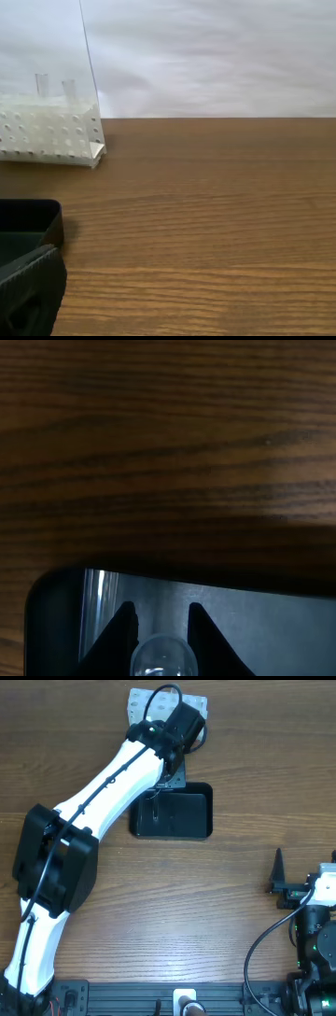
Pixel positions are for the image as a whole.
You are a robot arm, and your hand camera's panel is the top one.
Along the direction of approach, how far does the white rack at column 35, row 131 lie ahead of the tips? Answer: 0.318 m
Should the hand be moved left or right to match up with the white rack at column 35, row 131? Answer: left
